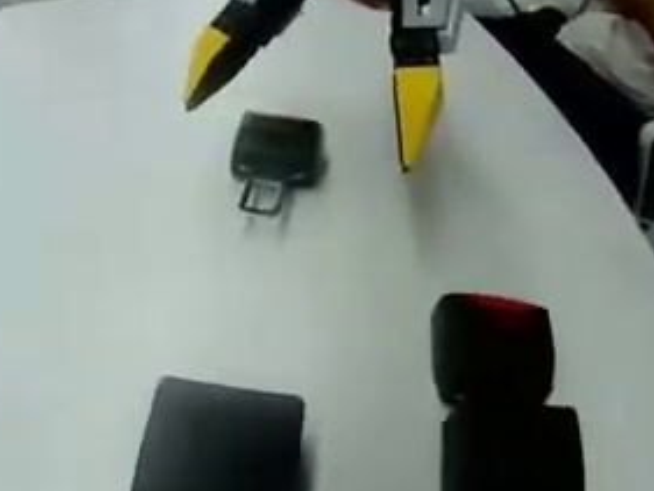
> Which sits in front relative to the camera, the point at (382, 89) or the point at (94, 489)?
The point at (94, 489) is nearer the lens.
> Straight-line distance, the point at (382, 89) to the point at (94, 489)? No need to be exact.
My estimate is 14 inches.
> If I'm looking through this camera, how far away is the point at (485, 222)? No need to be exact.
The camera is 11 inches from the point at (485, 222).
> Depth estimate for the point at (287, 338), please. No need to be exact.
I'd say 8 inches.
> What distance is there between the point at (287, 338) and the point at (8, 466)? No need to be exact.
That's roughly 5 inches.
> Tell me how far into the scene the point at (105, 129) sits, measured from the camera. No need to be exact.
It's 12 inches away.
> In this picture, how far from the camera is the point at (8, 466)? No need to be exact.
It's roughly 5 inches from the lens.
